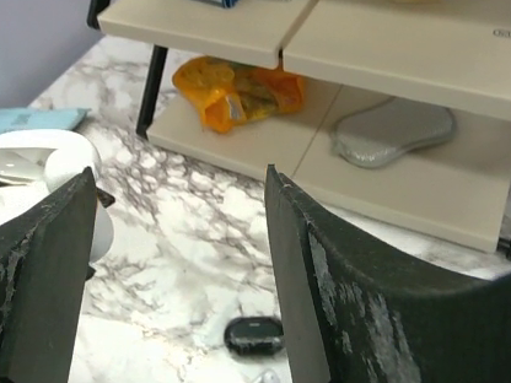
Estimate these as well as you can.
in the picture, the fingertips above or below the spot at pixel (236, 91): below
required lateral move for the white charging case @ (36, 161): left
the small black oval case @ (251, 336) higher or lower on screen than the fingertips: lower
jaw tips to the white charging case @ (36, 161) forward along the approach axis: 26 mm
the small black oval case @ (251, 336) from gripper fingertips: 397 mm
